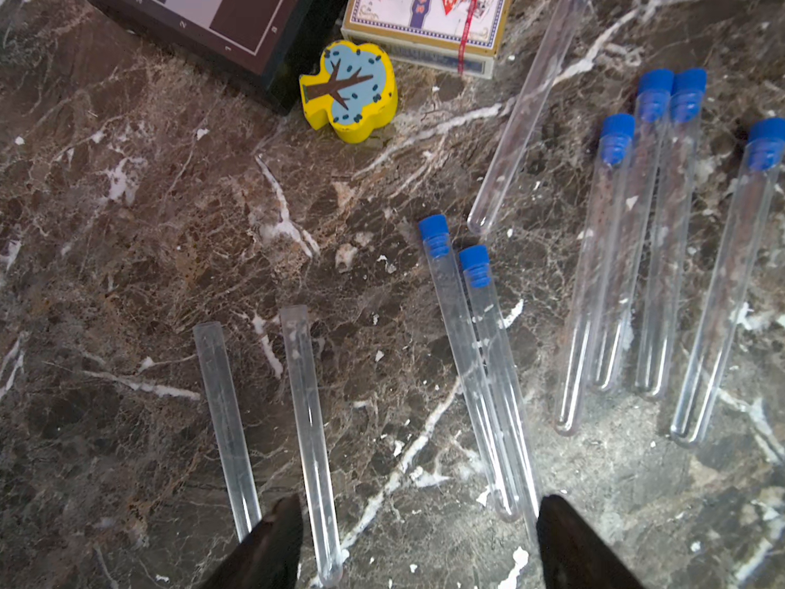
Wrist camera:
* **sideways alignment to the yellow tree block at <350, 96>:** 0.04 metres to the left
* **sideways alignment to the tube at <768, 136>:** 0.18 metres to the right
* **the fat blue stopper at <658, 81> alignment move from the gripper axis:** 0.13 metres to the right, 0.10 metres up
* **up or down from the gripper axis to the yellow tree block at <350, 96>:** up
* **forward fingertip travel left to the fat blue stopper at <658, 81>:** 0.15 metres
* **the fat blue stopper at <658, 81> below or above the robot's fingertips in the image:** above
